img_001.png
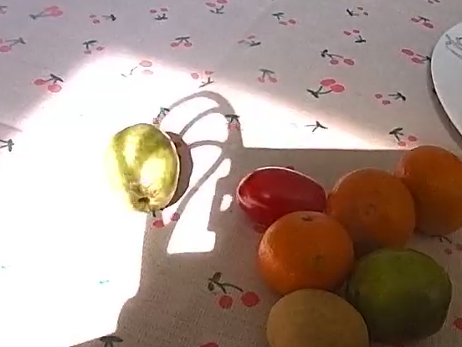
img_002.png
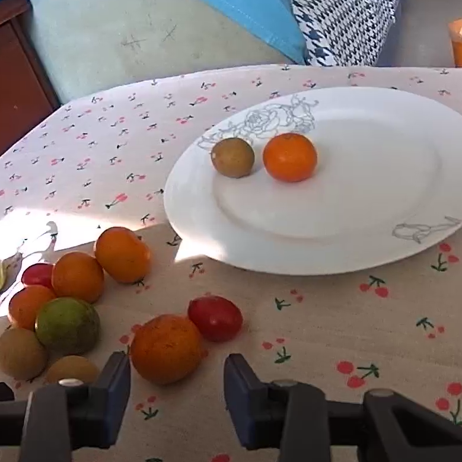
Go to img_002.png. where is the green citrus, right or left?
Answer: left
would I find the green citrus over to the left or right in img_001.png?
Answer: right
